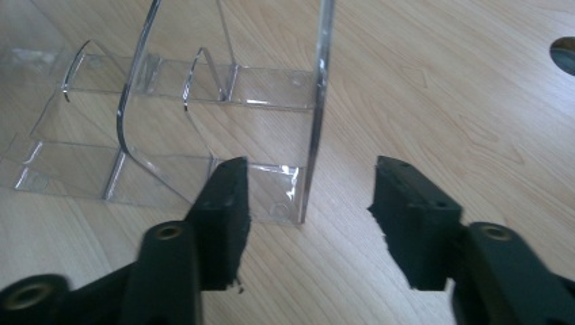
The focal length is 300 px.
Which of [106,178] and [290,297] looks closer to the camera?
[290,297]

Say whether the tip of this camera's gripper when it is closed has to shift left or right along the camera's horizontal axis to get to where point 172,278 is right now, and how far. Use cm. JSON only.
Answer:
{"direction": "left", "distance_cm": 3.0}

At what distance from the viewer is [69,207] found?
23.3cm

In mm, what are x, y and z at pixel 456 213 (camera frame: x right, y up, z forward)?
(40, -12, 69)

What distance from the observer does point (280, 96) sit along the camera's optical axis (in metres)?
0.267

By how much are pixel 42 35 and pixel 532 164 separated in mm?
476

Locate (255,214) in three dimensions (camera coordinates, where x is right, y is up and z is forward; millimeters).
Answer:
(-24, -40, 227)

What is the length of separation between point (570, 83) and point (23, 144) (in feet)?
1.609

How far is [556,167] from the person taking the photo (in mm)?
235

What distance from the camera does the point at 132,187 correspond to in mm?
238

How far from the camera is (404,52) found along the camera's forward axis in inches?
11.13

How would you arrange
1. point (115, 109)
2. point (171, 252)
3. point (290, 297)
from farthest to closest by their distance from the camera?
point (115, 109), point (290, 297), point (171, 252)

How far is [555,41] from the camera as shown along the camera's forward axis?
0.286 metres

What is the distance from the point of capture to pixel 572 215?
0.725ft

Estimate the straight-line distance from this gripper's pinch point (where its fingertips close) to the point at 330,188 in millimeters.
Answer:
124

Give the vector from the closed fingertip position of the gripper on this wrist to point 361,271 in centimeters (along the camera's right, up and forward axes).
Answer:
(4.4, -7.2, 9.7)

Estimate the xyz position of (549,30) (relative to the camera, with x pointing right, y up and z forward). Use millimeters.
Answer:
(260, 130, 290)

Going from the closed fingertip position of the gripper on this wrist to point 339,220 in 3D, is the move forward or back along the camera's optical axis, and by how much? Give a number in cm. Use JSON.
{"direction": "forward", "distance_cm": 11.1}

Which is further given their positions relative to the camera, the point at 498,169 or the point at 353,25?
the point at 353,25

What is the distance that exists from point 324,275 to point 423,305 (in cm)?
7.0

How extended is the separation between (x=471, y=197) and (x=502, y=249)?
19.5cm

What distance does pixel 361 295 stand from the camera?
0.204 metres

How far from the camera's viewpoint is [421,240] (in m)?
0.071

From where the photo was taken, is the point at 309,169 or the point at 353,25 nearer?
the point at 309,169

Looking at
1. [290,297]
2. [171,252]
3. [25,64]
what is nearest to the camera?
[171,252]

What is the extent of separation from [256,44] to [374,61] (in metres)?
0.116

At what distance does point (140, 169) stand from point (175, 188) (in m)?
0.036
